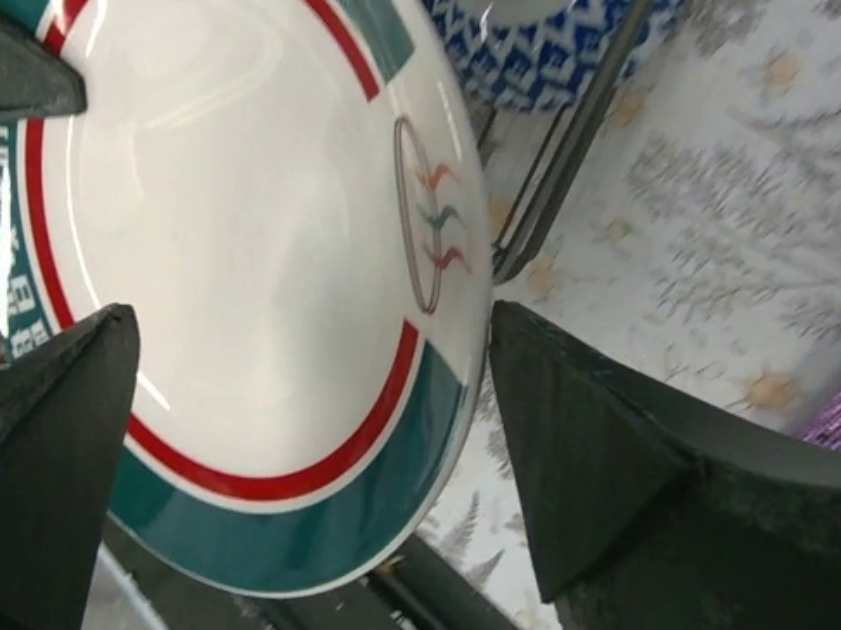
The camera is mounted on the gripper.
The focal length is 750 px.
**Question:** I'm aiming for the plate seen at [256, 199]: left or right from here?
a) right
b) left
**Answer:** b

**Question:** How far left or right should I steer the arm to line up with the dish rack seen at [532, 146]?
a) right 4.2 inches
b) left 4.2 inches
**Answer:** a

**Question:** Determine the axial distance between the fingertips and the plate seen at [256, 199].
a) 3.2 inches
b) 2.0 inches
c) 1.3 inches
**Answer:** b

**Question:** Along the direction of approach, how far does the dish rack lie ahead of the tips?
a) 5.0 inches
b) 7.2 inches
**Answer:** b

